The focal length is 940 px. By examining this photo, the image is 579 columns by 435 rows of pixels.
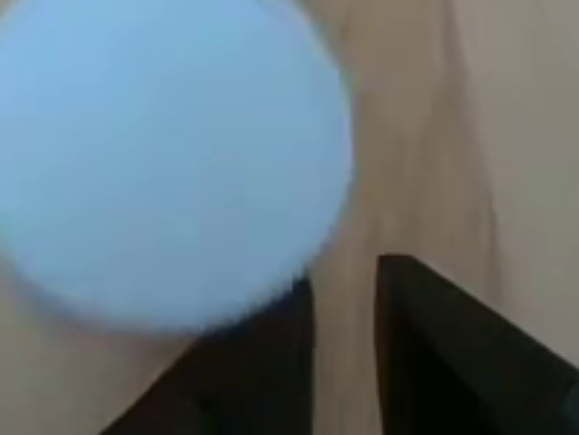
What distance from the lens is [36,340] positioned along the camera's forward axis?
0.383 feet

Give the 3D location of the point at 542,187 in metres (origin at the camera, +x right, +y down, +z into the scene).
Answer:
(0.036, -0.004, 0.134)

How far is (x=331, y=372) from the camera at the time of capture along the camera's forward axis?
123 mm

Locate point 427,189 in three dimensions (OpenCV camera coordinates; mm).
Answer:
(19, -4, 131)

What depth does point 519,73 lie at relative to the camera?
137 mm

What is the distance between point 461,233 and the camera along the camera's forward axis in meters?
0.130

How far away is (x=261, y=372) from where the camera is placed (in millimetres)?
77

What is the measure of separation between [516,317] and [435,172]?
0.073ft

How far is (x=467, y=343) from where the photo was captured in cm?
8.3

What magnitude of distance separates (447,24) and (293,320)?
0.064m

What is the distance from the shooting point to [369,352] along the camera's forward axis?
0.125m

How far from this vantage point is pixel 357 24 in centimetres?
13.3

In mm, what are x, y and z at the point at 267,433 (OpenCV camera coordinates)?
(-2, 15, 67)

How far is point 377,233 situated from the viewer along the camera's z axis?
0.420 ft
